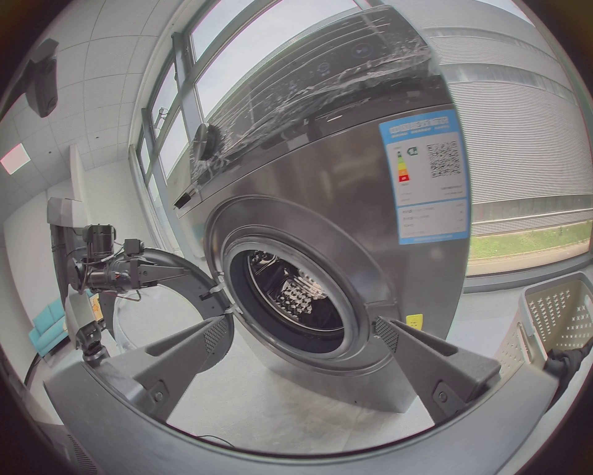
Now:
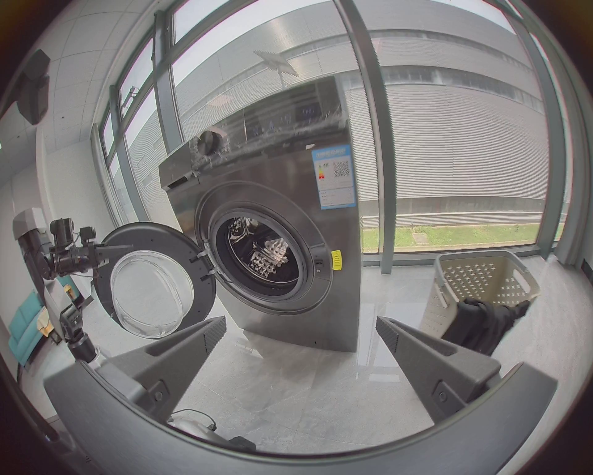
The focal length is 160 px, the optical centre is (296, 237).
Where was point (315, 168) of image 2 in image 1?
[389, 160]
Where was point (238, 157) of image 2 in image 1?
[244, 154]
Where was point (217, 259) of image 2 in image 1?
[235, 297]
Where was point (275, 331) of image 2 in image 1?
[306, 381]
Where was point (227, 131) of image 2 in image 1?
[227, 119]
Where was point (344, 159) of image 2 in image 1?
[449, 139]
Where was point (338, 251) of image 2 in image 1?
[419, 316]
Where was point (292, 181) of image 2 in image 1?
[341, 189]
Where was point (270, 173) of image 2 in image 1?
[298, 175]
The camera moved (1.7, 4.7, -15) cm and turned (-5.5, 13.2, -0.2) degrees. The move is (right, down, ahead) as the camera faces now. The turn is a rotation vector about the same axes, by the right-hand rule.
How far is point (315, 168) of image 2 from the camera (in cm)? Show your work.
In image 1: (389, 160)
Lens distortion: too large to triangulate
Estimated depth ≈ 27.2 cm
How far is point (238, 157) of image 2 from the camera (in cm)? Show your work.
In image 1: (244, 154)
Lens distortion: too large to triangulate
Estimated depth ≈ 30.1 cm
